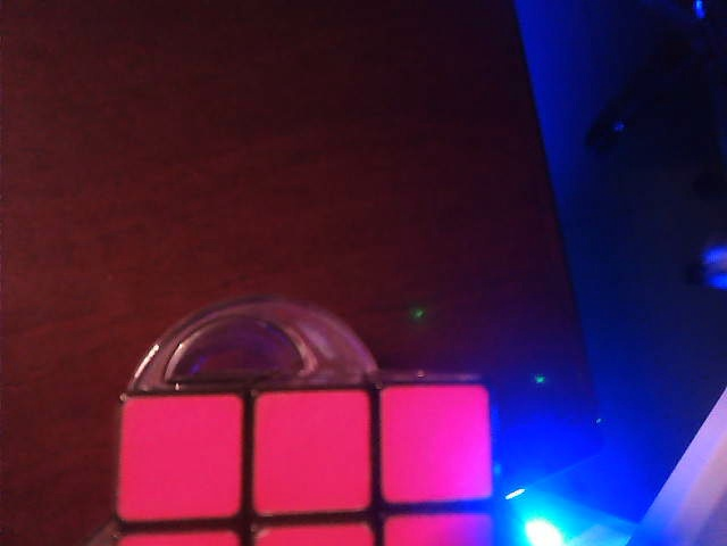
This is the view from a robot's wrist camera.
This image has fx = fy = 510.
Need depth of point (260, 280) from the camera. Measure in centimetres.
24.8 cm.

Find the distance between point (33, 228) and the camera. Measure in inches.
8.4 in.

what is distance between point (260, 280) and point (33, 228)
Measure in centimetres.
9.5 cm.

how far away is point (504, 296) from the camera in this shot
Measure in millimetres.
300 mm.

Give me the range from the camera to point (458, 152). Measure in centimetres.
29.3 cm.

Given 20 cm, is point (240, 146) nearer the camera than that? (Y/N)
N.

